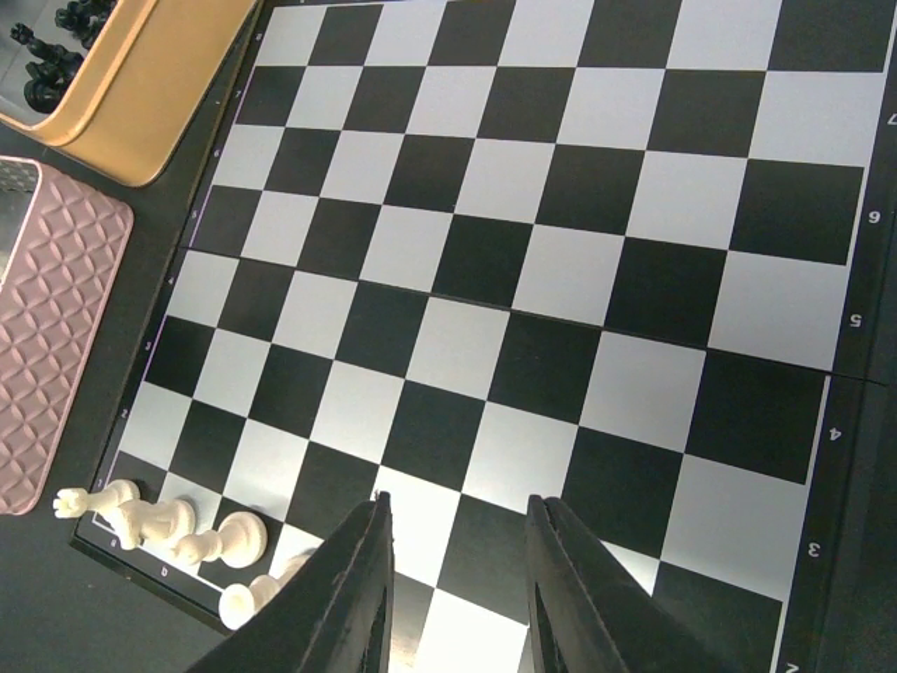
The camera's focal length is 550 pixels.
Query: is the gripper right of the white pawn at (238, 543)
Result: yes
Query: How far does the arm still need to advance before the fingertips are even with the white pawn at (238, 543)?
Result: 71 millimeters
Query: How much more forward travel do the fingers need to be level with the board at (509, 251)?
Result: 118 millimeters
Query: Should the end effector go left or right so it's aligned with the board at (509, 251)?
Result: right
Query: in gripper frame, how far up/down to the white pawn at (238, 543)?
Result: 80 millimeters down
